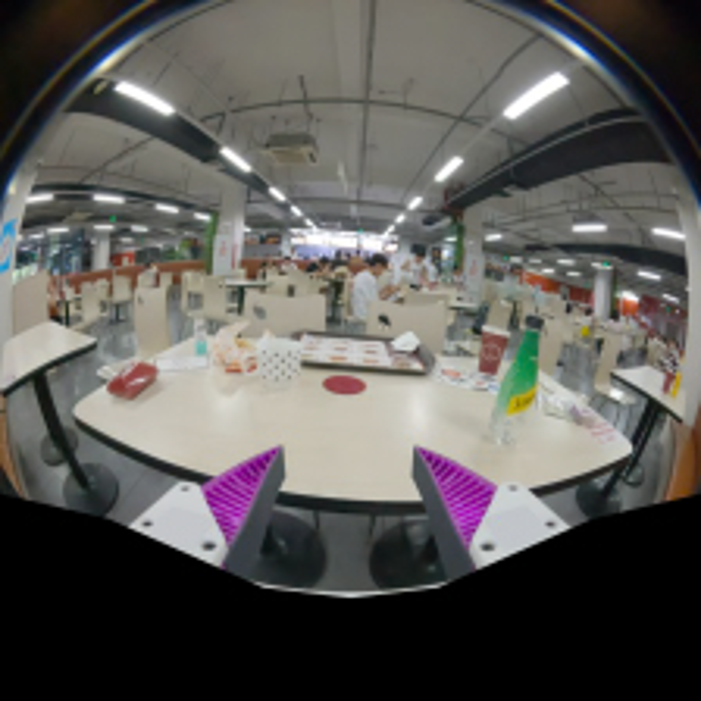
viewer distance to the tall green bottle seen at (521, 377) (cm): 37
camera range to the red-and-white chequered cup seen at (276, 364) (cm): 51
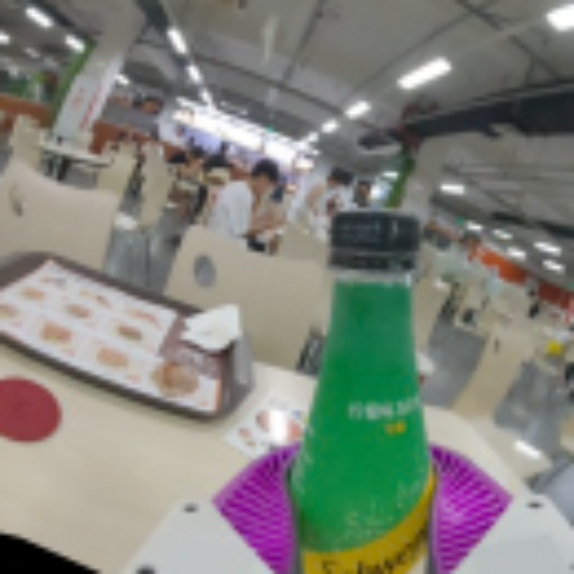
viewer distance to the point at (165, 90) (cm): 663
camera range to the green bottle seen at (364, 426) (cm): 9
